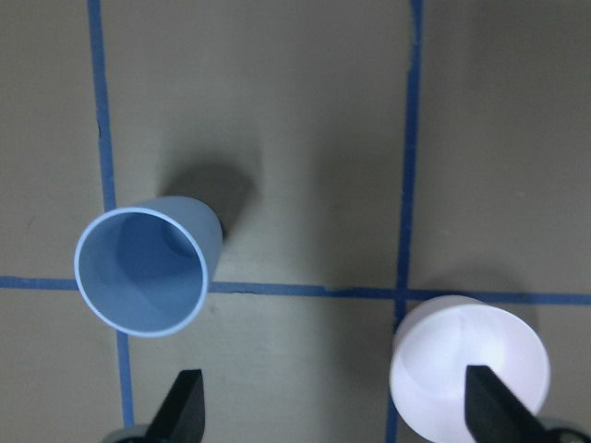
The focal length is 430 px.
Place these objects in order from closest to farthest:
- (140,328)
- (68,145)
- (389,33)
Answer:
(140,328), (389,33), (68,145)

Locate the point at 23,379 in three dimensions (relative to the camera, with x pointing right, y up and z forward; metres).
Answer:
(-0.267, -0.152, 0.410)

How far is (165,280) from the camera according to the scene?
34.6 cm

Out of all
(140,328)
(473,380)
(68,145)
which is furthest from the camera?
(68,145)

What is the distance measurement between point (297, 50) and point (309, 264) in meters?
0.173

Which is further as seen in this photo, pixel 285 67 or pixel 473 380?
pixel 285 67

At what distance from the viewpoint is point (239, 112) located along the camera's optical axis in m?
0.339

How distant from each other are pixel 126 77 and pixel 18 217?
0.155 metres

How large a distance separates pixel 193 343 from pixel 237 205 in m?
0.137

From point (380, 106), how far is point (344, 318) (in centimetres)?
18.4

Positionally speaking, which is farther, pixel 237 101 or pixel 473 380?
pixel 237 101

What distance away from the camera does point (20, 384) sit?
1.350ft

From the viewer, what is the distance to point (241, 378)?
1.316 feet

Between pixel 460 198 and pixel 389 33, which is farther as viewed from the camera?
pixel 460 198

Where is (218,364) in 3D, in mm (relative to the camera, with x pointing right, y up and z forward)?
(-78, -133, 398)

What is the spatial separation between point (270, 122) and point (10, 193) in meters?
0.227

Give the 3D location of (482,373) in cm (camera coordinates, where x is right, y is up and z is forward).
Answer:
(5.5, -4.7, 13.2)

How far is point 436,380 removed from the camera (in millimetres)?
389

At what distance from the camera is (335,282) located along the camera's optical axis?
37.5 cm

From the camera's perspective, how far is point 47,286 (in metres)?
0.384

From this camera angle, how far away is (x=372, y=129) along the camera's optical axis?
13.37 inches

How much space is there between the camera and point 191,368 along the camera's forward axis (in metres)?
0.409

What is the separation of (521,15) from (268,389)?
1.224 ft
